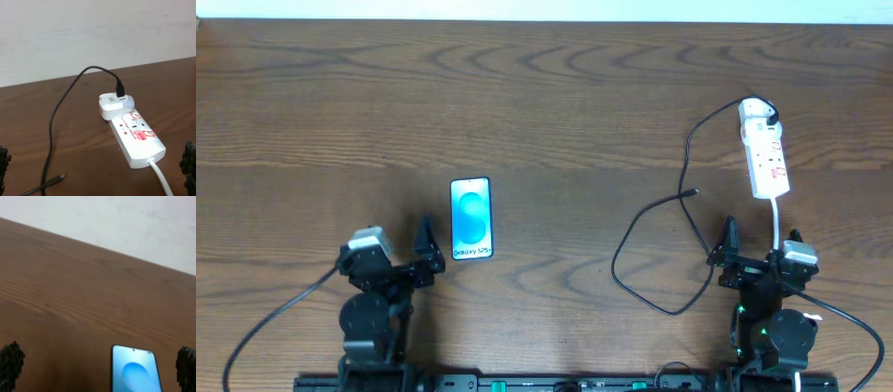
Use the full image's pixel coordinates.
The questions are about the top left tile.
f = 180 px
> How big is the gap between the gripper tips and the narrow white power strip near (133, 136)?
22.6 cm
